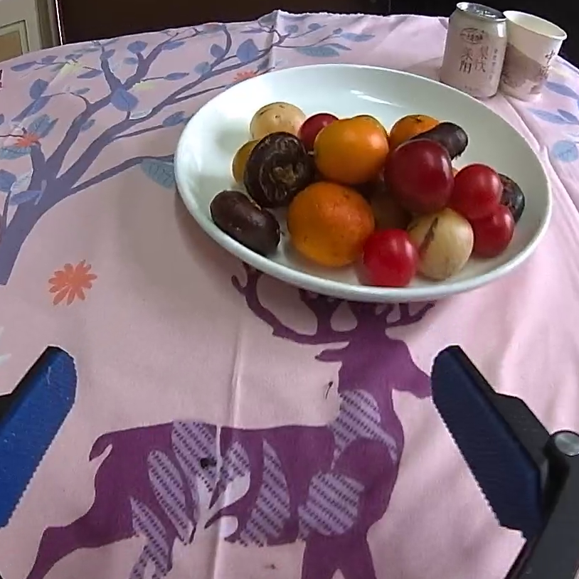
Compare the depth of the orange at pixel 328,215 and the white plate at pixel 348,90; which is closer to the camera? the orange
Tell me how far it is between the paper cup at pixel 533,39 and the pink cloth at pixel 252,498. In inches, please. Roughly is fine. 18 in
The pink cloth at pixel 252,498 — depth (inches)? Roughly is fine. 6 in
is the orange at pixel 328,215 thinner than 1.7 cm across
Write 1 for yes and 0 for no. 0
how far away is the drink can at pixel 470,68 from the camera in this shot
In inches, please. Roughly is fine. 15 in
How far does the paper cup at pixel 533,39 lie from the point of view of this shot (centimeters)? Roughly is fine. 34 cm
